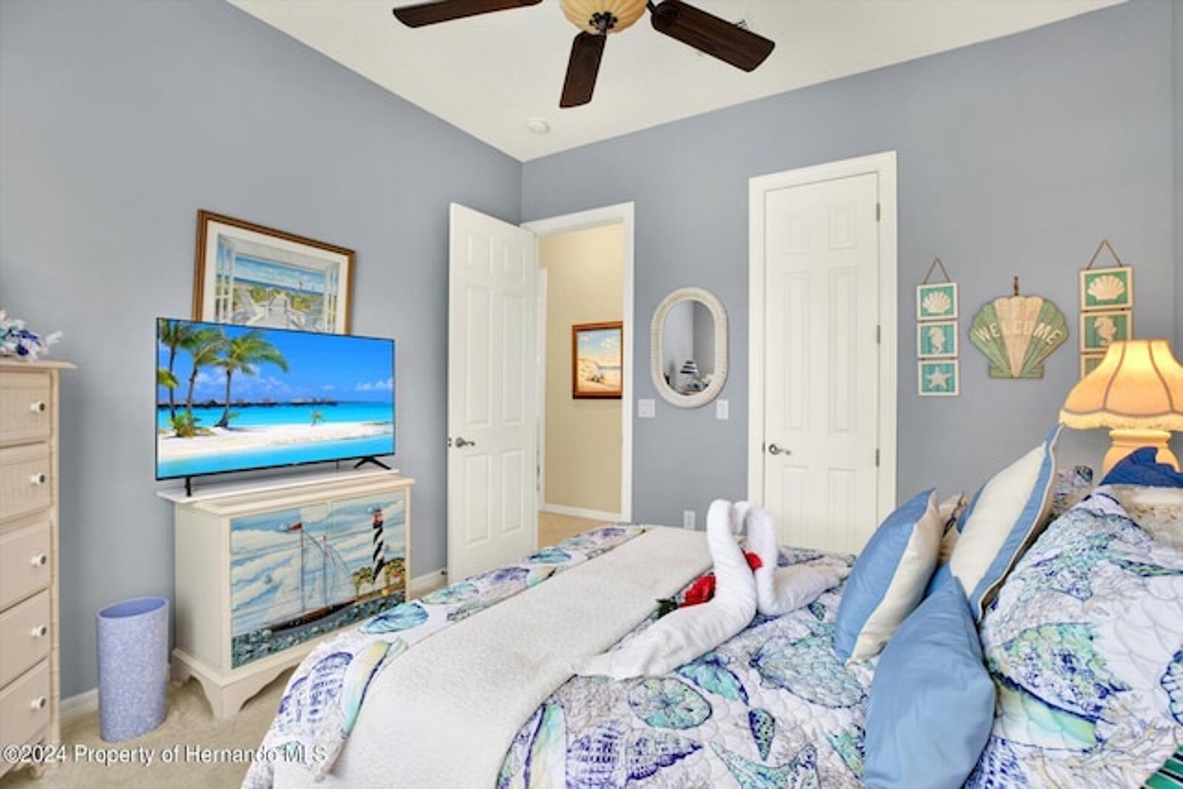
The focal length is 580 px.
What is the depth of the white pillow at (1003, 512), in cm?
115.2
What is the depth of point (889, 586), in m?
1.241
